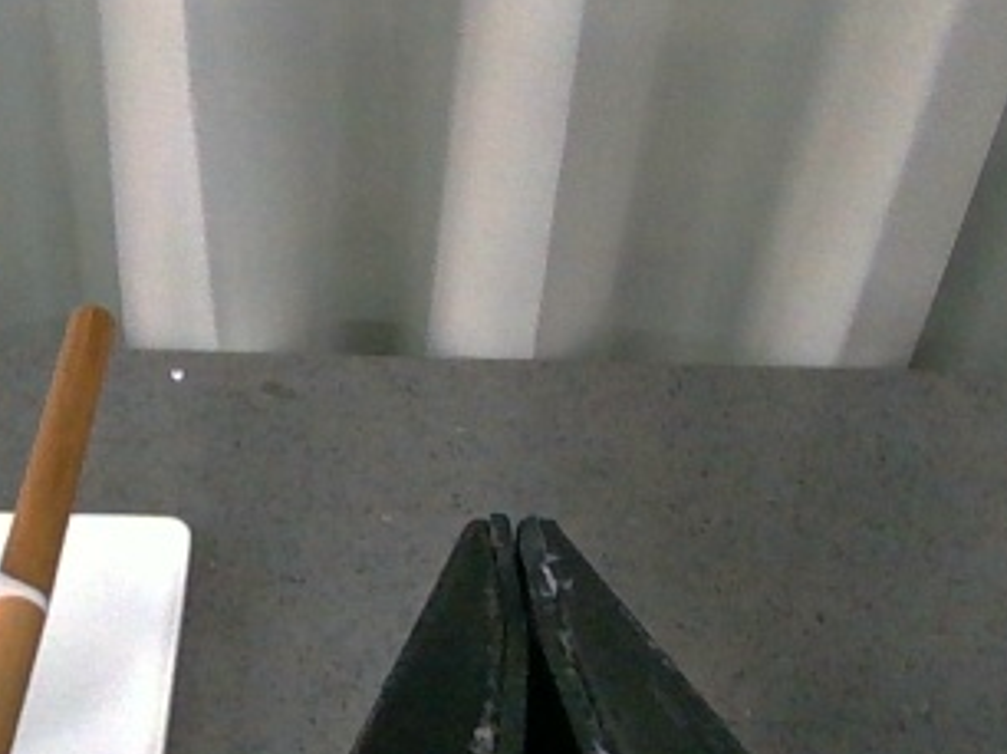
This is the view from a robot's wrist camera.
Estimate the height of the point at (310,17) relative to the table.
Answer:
15.9 cm
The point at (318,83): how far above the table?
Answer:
12.8 cm
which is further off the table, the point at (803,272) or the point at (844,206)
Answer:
the point at (844,206)
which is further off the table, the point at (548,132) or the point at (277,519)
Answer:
the point at (548,132)
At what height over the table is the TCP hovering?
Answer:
28.7 cm
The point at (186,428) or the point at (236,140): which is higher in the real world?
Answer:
the point at (236,140)
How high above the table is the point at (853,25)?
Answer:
16.5 cm
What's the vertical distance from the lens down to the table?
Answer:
36.1 cm
